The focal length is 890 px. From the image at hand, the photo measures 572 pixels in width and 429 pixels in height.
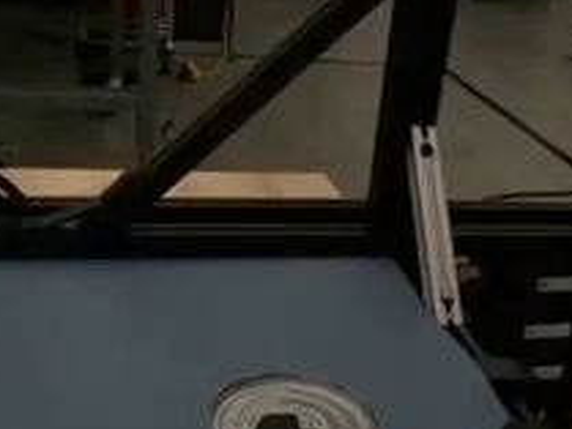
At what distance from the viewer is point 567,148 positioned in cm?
345.4

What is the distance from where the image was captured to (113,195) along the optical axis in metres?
0.651

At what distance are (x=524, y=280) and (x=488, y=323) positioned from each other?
0.156 feet

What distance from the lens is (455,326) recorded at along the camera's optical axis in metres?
0.601

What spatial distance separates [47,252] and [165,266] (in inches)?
3.31

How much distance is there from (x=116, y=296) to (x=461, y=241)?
0.281 m

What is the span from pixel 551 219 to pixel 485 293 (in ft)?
0.298

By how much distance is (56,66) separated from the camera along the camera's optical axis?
327.2 centimetres

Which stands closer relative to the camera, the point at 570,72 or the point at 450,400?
the point at 450,400

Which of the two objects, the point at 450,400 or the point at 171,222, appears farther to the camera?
the point at 171,222

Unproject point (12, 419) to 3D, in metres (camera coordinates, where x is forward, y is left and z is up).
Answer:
(0.466, 0.144, -0.109)

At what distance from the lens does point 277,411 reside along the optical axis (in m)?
0.441

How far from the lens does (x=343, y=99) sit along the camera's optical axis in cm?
388.0

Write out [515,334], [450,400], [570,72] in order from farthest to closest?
1. [570,72]
2. [515,334]
3. [450,400]

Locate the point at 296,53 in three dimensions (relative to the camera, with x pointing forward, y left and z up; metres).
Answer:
(0.639, -0.009, 0.112)

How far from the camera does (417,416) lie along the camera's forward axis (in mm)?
500

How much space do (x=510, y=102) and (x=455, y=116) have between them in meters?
0.319

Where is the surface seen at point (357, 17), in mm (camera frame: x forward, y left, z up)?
(638, -51, 136)

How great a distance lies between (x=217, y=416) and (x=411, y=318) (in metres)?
0.218

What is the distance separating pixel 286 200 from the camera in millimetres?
741

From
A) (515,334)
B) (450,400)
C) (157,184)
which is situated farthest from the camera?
(515,334)

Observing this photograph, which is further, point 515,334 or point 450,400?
point 515,334

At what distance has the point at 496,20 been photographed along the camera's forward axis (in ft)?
17.560
